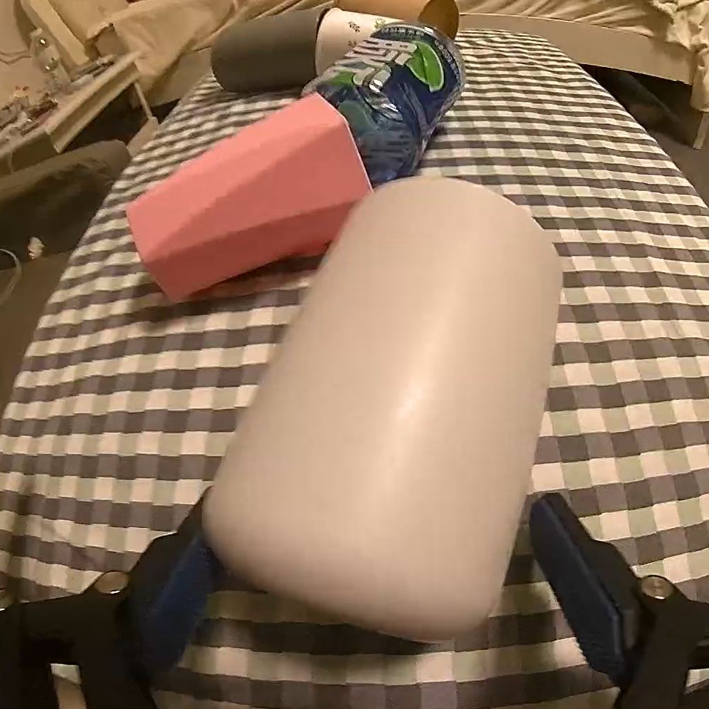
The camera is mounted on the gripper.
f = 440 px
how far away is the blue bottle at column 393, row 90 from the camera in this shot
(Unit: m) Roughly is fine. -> Somewhere near 0.17 m.
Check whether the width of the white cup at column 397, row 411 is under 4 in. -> yes
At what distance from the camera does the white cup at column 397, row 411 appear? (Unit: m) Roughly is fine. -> Roughly 0.08 m from the viewpoint.
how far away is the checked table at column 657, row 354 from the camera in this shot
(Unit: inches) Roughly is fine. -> About 6 in.
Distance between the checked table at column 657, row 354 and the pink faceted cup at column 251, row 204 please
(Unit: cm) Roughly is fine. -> Around 17 cm, point to point.
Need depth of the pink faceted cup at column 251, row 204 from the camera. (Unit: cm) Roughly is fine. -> Its depth is about 15 cm.
